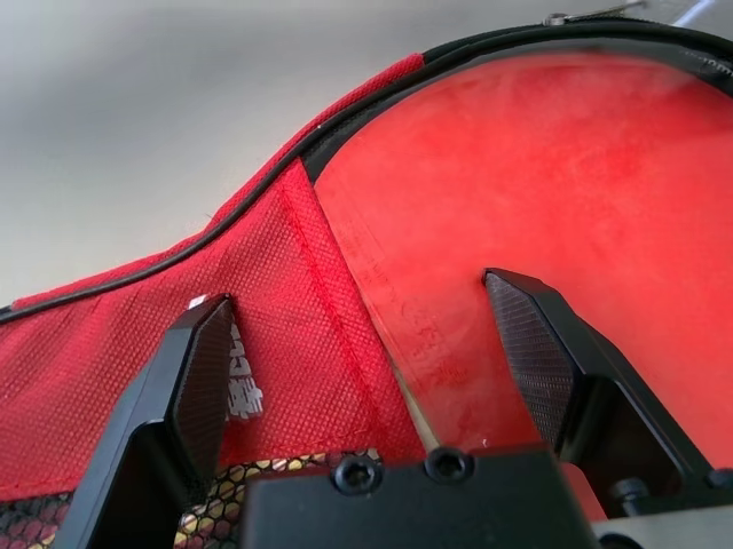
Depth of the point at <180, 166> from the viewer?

Approximately 0.151 m.

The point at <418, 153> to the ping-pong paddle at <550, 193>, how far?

Approximately 0.042 m.

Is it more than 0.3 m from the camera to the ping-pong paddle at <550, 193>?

No.

